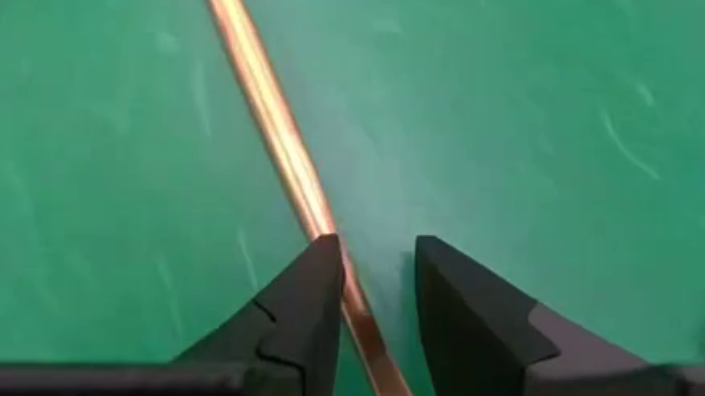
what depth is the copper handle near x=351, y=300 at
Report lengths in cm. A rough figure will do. Its depth is about 11 cm.
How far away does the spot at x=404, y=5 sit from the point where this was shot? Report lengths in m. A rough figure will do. Its depth is about 0.12 m.
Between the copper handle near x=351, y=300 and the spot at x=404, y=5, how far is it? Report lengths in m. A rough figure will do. That's roughly 0.07 m.
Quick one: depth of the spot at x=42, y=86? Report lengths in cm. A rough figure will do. I'd estimate 11 cm.
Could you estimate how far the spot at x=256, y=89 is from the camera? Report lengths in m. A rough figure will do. It's roughly 0.11 m from the lens.
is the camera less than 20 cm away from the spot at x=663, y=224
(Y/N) Y
